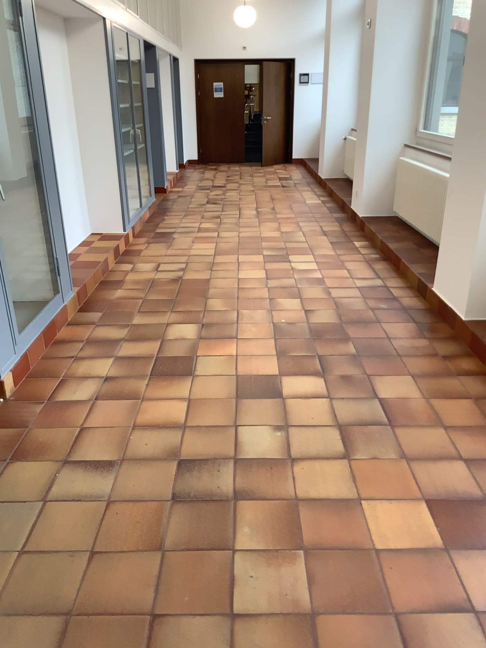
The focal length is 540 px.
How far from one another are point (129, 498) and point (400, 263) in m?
3.65

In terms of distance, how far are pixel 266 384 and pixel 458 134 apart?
217 centimetres

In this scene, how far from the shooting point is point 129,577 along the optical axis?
5.80 feet

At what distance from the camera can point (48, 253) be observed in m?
3.74

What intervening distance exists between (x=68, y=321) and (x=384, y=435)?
7.68 ft

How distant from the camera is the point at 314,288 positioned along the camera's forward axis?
4.39 meters

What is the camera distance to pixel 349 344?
343 centimetres

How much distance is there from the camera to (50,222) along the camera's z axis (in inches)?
144

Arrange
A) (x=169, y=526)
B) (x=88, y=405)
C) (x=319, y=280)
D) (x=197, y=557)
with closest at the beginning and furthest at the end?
(x=197, y=557) → (x=169, y=526) → (x=88, y=405) → (x=319, y=280)

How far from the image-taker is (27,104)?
3.39 metres

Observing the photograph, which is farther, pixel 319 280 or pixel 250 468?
pixel 319 280

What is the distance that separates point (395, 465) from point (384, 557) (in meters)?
0.52

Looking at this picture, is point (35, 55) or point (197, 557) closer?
point (197, 557)

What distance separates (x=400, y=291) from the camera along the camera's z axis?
14.2 feet

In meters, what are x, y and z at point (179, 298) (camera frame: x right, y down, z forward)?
(-0.49, -0.14, 4.20)

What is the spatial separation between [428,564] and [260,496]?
649 millimetres

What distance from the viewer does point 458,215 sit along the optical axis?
3623 millimetres

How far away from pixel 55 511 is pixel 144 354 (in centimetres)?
135

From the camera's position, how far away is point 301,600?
169cm

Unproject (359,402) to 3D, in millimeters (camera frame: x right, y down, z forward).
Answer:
(608, 443, 2779)

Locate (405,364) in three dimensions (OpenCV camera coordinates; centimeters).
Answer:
(96, 28, 317)

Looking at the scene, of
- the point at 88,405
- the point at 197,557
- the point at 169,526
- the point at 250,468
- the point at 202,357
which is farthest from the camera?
the point at 202,357

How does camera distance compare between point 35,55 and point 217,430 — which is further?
point 35,55
